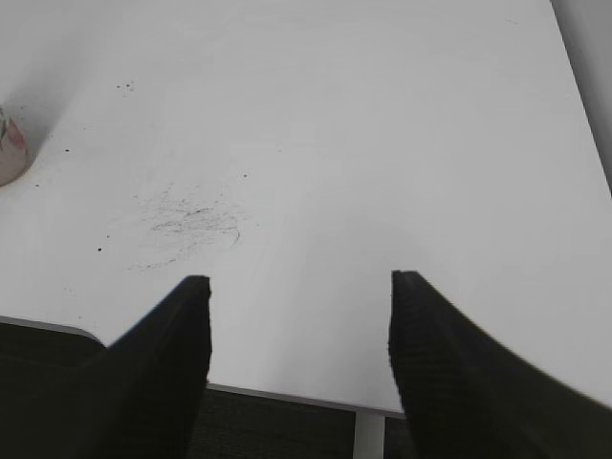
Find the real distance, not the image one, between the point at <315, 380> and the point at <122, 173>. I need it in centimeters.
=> roughly 25.2 centimeters
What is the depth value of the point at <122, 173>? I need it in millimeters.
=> Depth: 431 millimeters.
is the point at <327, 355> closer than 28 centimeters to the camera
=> no
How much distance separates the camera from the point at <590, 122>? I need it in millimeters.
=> That's 531 millimeters.
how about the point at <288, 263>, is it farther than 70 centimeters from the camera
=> no
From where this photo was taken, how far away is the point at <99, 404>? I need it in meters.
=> Approximately 0.067 meters.
